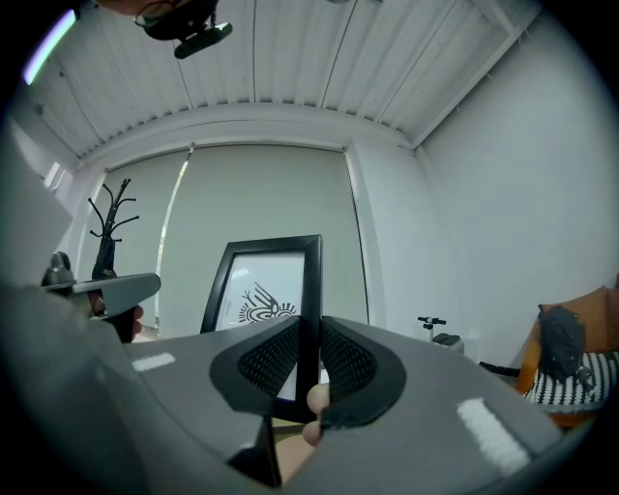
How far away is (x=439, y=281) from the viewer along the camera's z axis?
3.486 ft

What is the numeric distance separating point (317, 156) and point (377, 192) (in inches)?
29.79

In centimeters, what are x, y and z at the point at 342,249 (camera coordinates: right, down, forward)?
(26.6, 4.2, 118.0)

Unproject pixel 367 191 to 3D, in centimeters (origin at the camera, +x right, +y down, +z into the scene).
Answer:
(48.1, -45.2, 115.5)

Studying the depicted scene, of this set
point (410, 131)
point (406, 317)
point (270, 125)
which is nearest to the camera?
point (406, 317)

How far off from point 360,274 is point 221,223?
3.948 ft

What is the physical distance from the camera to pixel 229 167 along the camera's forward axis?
3.933ft

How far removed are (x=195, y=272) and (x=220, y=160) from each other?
3.607ft

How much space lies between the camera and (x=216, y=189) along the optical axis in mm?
1120

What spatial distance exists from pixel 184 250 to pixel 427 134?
2779 mm

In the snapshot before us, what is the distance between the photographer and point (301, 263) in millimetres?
126

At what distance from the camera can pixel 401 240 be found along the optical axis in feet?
3.54

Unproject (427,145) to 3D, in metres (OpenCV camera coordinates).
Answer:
(1.461, -1.249, 1.319)

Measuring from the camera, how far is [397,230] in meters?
1.09

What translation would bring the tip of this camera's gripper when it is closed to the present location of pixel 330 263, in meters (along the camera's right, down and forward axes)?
(0.162, 0.094, 1.024)

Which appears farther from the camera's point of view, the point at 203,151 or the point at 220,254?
the point at 203,151

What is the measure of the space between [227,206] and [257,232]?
1.182 ft

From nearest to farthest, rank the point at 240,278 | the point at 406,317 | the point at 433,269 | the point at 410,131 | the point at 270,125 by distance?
the point at 240,278, the point at 406,317, the point at 433,269, the point at 270,125, the point at 410,131

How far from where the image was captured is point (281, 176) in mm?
1268

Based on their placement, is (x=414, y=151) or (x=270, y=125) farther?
(x=414, y=151)

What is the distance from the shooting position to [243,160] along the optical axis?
48.98 inches

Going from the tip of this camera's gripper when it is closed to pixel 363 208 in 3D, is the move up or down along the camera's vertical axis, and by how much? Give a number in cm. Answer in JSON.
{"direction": "up", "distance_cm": 37.2}

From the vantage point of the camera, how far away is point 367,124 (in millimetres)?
1307

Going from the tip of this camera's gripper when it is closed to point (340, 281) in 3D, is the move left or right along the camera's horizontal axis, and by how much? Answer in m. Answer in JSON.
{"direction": "right", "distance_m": 0.244}

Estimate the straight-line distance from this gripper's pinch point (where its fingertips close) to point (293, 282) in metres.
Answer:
0.03

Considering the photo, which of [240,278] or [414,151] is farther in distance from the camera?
[414,151]

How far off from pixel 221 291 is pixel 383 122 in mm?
2169
